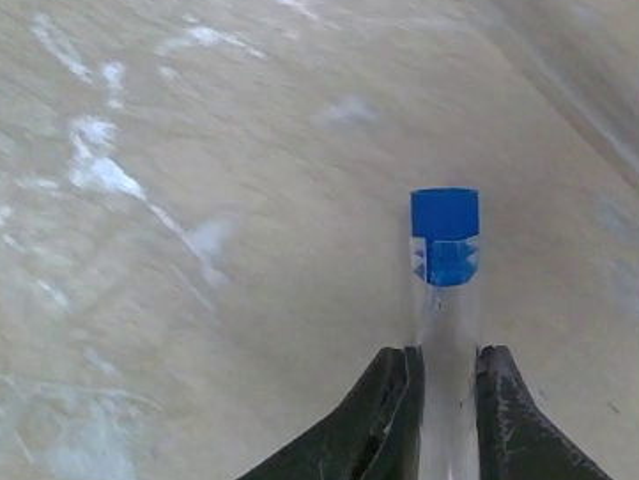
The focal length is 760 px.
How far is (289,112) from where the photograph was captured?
15.5 centimetres

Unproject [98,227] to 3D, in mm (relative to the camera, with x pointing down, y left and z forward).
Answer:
(-2, 42, 163)

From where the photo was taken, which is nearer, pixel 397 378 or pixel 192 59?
pixel 397 378

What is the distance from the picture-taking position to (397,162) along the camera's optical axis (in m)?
0.155

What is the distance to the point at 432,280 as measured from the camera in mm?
144

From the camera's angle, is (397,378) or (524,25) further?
(524,25)

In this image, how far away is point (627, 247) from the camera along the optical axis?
0.155 m

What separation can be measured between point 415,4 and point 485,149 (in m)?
0.032

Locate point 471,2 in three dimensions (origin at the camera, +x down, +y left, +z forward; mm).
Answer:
(-47, -30, 147)

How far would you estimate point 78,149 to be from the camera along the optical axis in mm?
160

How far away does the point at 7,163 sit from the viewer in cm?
16.1

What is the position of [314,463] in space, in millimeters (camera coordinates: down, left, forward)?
(26, 0, 90)

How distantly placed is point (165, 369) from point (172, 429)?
14 millimetres

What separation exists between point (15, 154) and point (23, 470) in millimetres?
66

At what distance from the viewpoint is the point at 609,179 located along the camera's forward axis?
0.500ft

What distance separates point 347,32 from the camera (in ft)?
0.495

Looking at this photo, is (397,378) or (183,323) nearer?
(397,378)

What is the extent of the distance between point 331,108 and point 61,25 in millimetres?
52

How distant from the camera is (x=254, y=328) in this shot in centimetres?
16.5

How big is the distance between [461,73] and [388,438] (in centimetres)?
8.2
